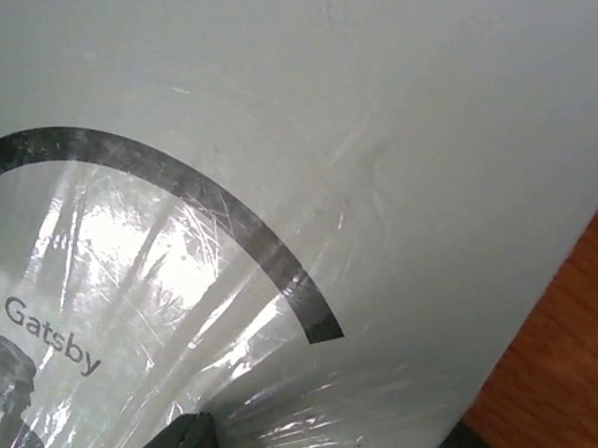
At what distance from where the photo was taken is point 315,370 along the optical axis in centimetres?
8.5

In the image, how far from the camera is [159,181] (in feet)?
0.310

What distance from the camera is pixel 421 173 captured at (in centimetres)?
8.1

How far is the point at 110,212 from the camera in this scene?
0.099 m

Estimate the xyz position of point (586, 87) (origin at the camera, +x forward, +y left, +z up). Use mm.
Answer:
(74, -40, 19)

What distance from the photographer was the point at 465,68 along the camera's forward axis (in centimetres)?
7.9

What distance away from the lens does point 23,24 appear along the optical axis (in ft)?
0.338

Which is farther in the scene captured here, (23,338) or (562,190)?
(23,338)

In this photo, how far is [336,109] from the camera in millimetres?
85

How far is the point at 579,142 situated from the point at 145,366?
83mm

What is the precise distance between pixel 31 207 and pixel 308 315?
62mm

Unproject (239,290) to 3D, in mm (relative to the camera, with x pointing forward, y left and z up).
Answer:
(90, 10, -11)

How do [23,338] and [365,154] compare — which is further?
[23,338]

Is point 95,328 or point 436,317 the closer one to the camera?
point 436,317

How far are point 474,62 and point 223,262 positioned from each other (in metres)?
0.051

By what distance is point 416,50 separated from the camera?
8.1 centimetres

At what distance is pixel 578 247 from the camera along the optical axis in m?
0.081

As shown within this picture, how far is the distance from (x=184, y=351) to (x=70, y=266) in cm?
3.0

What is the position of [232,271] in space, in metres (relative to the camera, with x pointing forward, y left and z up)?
(0.090, 0.011, -0.008)

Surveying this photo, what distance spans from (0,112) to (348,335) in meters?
0.082
